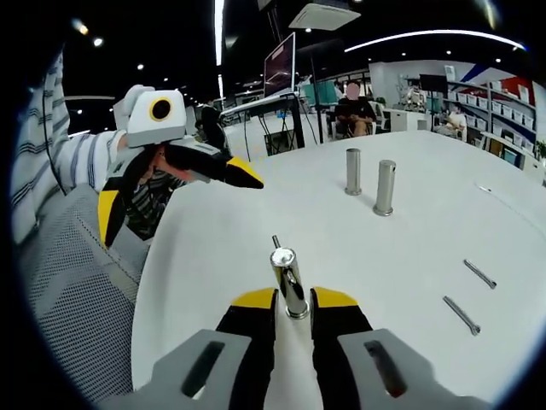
quick check: the spot at pixel x=244, y=269 or the spot at pixel x=316, y=102 closer to cam?
Answer:
the spot at pixel x=244, y=269
Depth of the spot at pixel x=324, y=145 from the viewer?
Answer:
approximately 52.6 cm
Give the depth of the spot at pixel x=262, y=309 relative to the camera.
Answer:
approximately 8.2 cm
Is the spot at pixel x=265, y=68 farther from the camera than the spot at pixel x=240, y=145? Return a boolean.
Answer:
false
Need depth of the spot at pixel x=194, y=103 from the camera.
Answer:
approximately 410.2 cm
